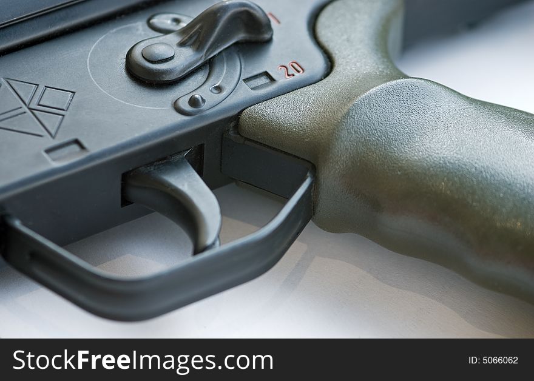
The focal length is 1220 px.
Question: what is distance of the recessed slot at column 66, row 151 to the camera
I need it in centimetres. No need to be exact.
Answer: about 34 cm

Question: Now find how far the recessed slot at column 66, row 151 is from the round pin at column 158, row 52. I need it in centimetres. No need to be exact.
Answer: about 4 cm

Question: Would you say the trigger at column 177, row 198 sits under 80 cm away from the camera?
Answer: yep

